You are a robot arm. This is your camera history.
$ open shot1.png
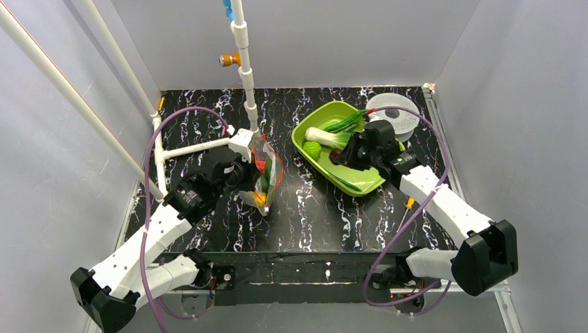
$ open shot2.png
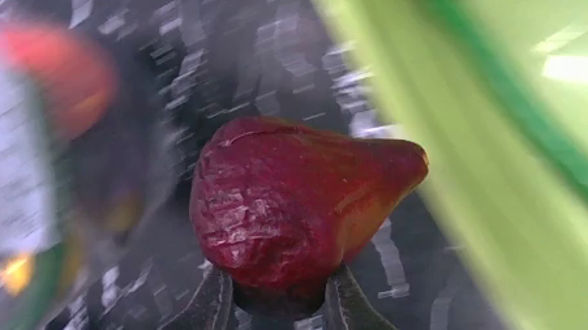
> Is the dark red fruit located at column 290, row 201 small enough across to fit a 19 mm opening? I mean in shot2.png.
no
